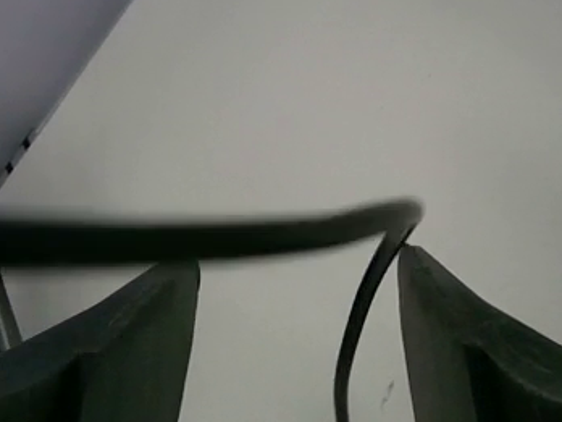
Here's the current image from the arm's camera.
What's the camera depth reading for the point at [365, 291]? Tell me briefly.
Depth: 0.297 meters.
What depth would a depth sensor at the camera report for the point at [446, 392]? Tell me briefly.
The point at [446, 392] sits about 0.100 meters away.
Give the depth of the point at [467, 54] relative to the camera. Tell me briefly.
That's 0.307 meters.
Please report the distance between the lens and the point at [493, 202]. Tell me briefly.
It's 0.270 meters away.
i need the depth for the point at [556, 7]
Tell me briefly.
It's about 0.283 meters away.
